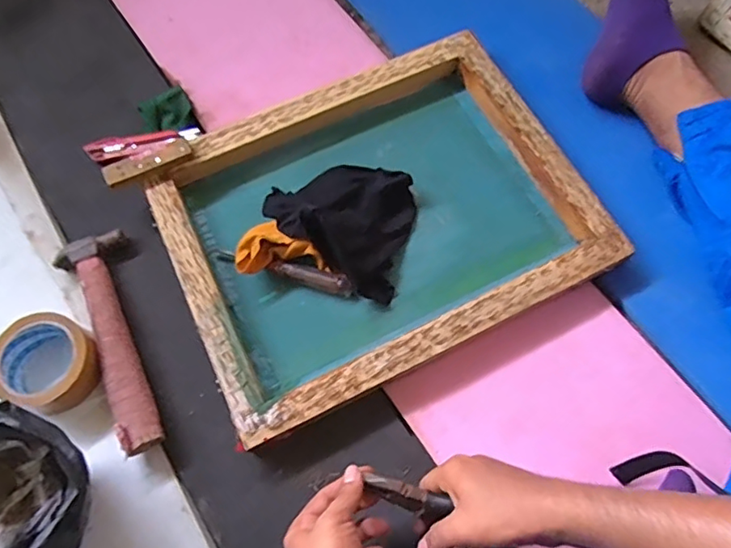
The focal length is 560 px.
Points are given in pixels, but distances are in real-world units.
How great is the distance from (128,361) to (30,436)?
13.5 cm

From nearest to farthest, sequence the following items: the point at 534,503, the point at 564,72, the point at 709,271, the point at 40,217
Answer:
the point at 534,503 → the point at 709,271 → the point at 40,217 → the point at 564,72

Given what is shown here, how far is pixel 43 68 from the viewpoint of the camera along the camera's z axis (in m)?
0.754

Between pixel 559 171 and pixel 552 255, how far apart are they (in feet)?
0.334

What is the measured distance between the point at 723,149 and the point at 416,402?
43.0 centimetres

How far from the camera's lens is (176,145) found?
2.209ft

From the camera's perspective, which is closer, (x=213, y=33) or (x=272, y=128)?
(x=272, y=128)

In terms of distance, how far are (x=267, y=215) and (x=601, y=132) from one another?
44.4 centimetres

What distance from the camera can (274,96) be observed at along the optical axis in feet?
2.504

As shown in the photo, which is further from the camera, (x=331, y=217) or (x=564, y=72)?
(x=564, y=72)

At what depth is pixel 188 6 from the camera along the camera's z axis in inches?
32.15

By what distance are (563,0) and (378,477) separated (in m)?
0.692

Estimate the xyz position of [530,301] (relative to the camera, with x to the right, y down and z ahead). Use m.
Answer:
(0.179, 0.029, 0.613)

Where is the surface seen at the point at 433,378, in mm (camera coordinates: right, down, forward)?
(75, 117, 631)

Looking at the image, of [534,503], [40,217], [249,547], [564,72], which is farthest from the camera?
[564,72]

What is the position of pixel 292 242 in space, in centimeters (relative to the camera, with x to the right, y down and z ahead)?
(-8.4, -3.7, 64.9)

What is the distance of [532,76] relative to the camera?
785mm

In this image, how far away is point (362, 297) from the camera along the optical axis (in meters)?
0.647

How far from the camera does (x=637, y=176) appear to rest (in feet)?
2.277

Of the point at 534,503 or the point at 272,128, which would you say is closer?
the point at 534,503

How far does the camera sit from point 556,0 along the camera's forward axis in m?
0.797

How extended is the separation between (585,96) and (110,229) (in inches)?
24.80

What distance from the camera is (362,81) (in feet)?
2.385
